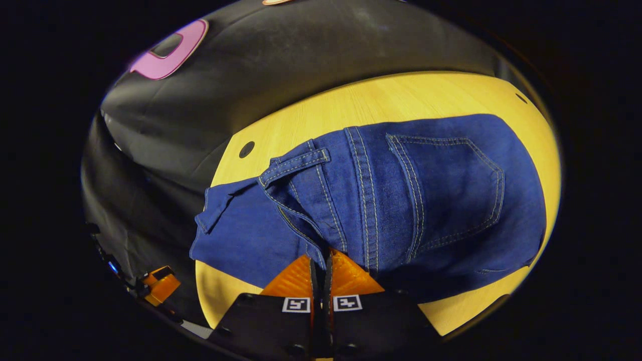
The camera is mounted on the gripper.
Input: what is distance of the surface at <292, 274> to the camera
Measure in inches.
Output: 3.8
Input: the surface at <350, 267> further from lens than the surface at <434, 89>
Output: no
Input: Camera distance of the surface at <189, 195>? Measure in inches.
Output: 23.1
Input: For this image, determine the depth of the surface at <435, 85>. Measure in inches.
Output: 8.6
